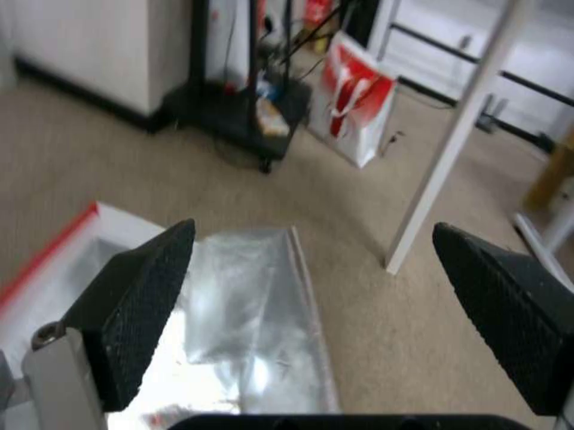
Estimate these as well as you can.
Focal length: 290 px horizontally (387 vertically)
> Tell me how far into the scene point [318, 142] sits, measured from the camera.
118.5 centimetres
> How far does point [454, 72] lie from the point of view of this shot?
241.5 centimetres
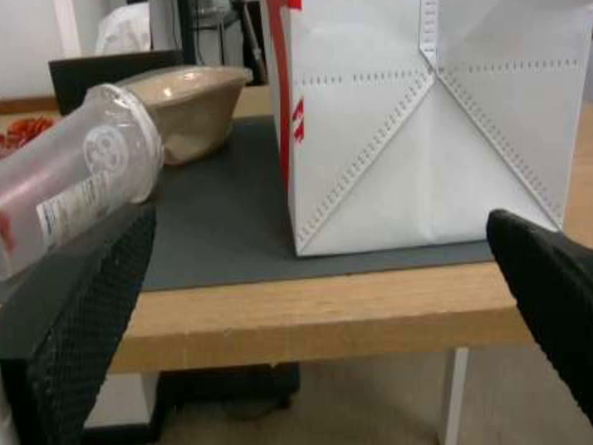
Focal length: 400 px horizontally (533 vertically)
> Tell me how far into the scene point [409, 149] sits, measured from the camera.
24.5 centimetres
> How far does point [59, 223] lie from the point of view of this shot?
28.0 centimetres
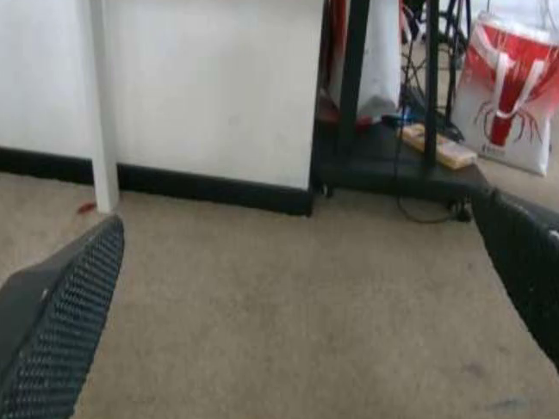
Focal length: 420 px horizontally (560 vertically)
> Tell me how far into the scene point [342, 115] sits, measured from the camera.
96.8 centimetres
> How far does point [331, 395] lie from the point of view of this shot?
58.3 centimetres
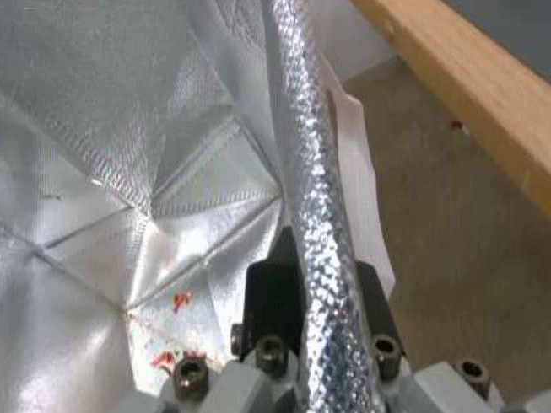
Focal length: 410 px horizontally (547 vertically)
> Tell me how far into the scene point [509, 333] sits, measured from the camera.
88.9 centimetres
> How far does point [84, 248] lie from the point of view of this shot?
28.6 centimetres
